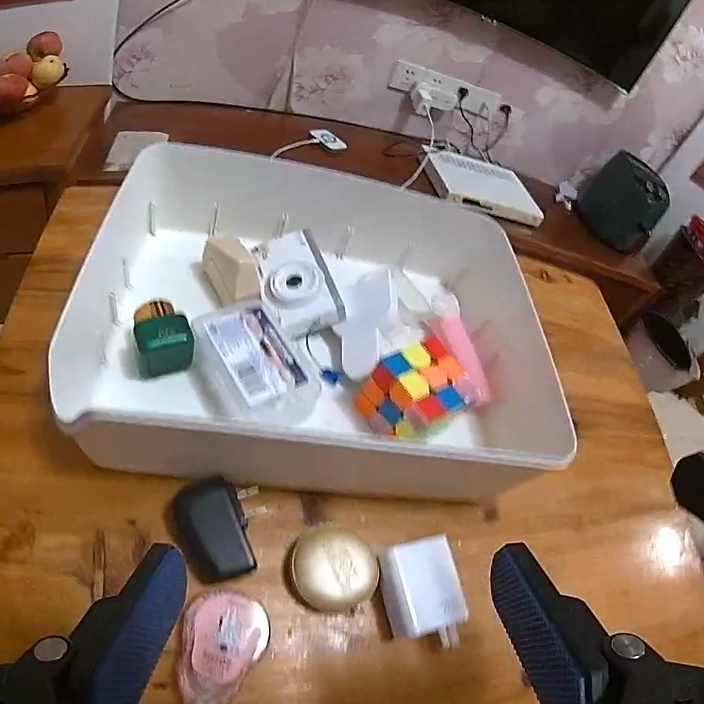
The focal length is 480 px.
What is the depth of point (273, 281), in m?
0.340
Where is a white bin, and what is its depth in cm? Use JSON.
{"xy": [179, 191], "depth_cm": 33.9}
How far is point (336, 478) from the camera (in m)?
0.276
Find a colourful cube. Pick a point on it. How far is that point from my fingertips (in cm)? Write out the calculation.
Where the fingertips would meet: pixel (333, 548), depth: about 13.1 cm
Colourful cube: pixel (412, 394), depth: about 29.1 cm
Ahead = object depth - fingertip depth = 29.1 - 13.1 = 16.0 cm
Right of the fingertips: about 4.8 cm
Down from the fingertips: about -5.3 cm
Distance = sqrt(ahead^2 + right^2 + down^2) = sqrt(16.0^2 + 4.8^2 + (-5.3)^2) = 17.5 cm
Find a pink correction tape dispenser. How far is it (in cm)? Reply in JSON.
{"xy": [226, 625], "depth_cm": 23.1}
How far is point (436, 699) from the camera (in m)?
0.256
